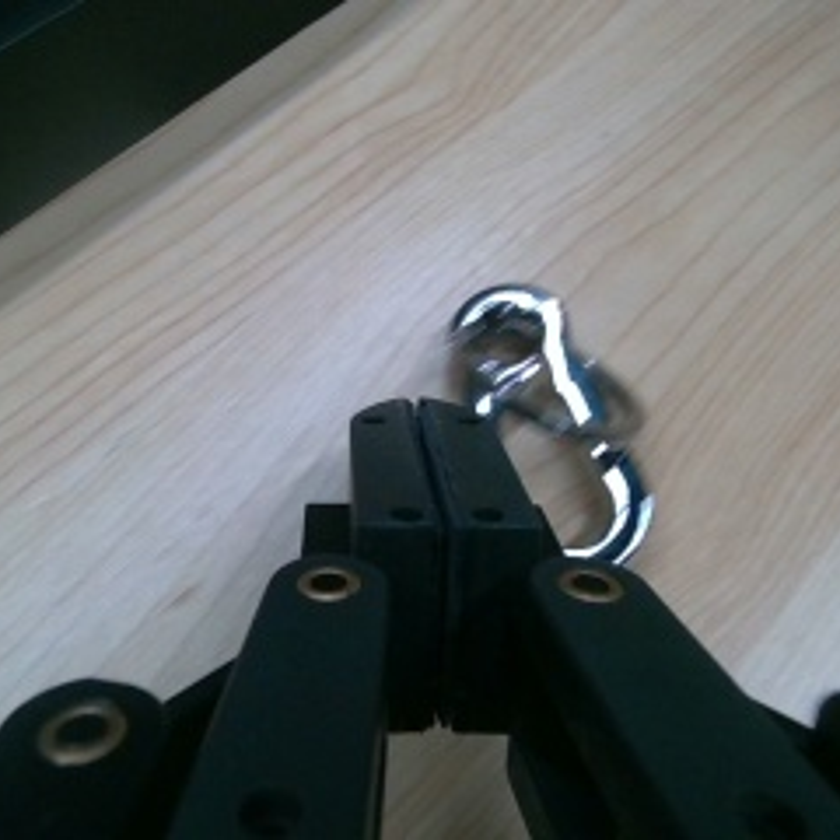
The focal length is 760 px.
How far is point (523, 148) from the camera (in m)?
0.146
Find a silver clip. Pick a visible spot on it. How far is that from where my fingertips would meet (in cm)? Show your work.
Where the fingertips would meet: at (404, 470), depth ≈ 11.4 cm
Silver clip: at (533, 376), depth ≈ 11.7 cm
Ahead = object depth - fingertip depth = 11.7 - 11.4 = 0.3 cm
Right of the fingertips ≈ 2.0 cm
Down from the fingertips ≈ -1.4 cm
Distance = √(ahead² + right² + down²) = √(0.3² + 2.0² + (-1.4)²) = 2.5 cm
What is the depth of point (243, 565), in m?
0.111
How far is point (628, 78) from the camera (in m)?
0.154
